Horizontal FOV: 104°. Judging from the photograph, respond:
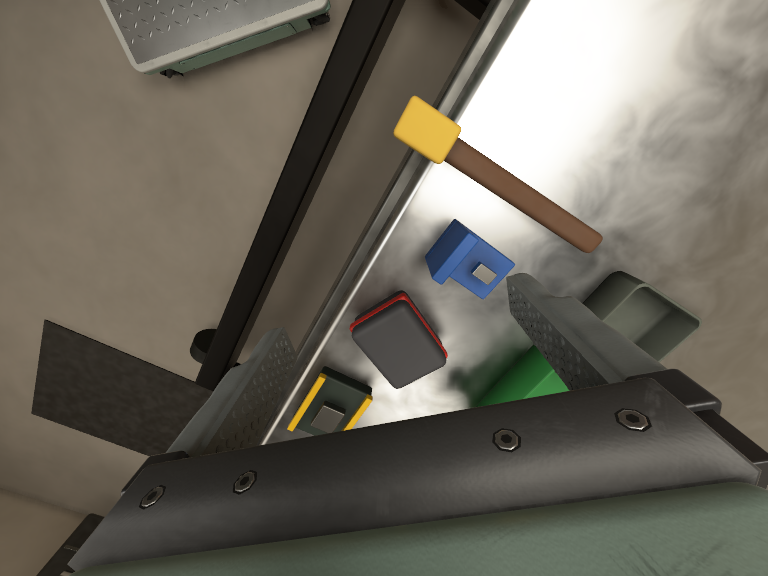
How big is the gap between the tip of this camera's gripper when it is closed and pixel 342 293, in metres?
0.251

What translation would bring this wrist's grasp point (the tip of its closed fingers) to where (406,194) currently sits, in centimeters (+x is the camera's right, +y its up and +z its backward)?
(1.7, 10.9, -15.0)

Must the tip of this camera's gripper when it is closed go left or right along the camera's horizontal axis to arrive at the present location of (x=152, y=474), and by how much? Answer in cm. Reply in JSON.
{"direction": "left", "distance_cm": 5.7}

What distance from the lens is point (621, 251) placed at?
1.034 ft

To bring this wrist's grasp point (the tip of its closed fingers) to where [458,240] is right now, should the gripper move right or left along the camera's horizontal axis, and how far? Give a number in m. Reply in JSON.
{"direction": "right", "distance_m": 0.058}

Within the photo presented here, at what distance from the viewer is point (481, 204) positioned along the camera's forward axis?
29.9 cm

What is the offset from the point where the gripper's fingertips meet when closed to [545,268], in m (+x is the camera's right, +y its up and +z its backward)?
(0.167, 0.037, -0.172)

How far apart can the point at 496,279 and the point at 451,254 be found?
9.0 cm

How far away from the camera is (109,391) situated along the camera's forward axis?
150.8 cm

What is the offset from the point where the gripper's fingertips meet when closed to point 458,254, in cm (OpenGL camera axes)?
(5.7, 4.4, -10.2)

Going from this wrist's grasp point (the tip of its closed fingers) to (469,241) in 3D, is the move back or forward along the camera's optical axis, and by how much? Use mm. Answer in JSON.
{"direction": "forward", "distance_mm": 97}

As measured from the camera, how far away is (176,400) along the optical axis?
4.996ft

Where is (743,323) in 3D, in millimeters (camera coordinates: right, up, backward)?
(410, -41, -346)

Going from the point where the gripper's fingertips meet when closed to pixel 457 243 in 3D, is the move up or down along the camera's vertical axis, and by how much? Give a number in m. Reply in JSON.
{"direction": "up", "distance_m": 0.053}

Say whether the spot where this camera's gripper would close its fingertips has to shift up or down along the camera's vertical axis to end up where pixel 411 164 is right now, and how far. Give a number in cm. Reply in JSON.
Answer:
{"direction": "up", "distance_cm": 15.1}

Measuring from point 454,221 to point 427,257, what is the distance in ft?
0.144

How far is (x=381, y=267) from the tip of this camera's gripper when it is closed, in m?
0.180

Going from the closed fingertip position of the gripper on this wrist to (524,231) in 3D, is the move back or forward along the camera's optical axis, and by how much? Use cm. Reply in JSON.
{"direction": "forward", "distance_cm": 15.7}

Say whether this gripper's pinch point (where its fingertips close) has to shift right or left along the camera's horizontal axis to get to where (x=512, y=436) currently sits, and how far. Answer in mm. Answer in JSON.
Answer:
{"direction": "right", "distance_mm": 17}

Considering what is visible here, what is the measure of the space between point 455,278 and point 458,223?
61 mm
